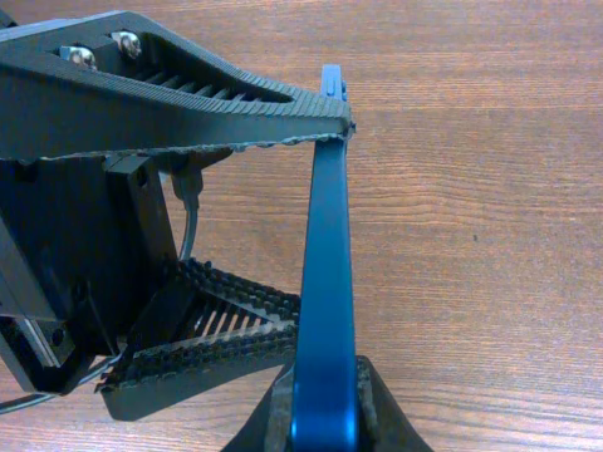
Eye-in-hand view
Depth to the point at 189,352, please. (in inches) 5.6in
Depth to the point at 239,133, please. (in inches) 3.7in
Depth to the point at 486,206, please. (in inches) 13.0in
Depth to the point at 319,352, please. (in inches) 2.8in
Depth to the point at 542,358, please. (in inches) 11.6in
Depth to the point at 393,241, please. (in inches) 13.2in
